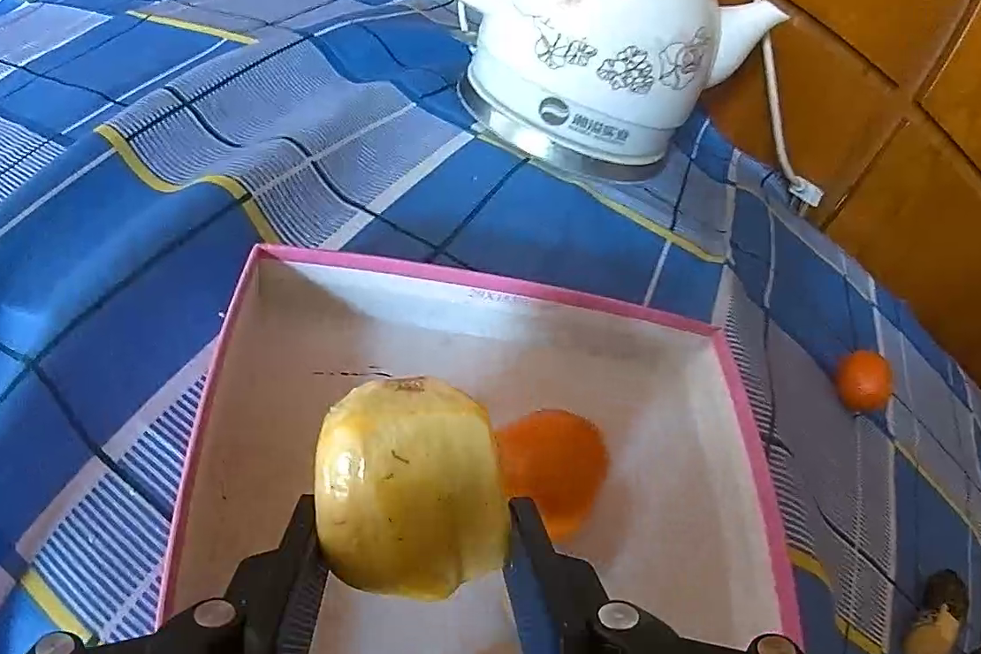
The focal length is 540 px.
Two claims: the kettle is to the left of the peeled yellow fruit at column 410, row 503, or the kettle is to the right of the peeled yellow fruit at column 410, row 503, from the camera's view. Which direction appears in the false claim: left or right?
Left.
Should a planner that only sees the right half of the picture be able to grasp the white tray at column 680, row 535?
Yes.
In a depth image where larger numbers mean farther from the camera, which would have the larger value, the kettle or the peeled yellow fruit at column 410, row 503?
The kettle.
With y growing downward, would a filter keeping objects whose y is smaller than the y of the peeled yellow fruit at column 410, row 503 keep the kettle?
Yes.
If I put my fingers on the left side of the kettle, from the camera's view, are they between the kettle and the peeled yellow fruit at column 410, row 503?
Yes.
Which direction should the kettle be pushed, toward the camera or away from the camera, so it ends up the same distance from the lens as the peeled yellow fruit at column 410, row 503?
Toward the camera.
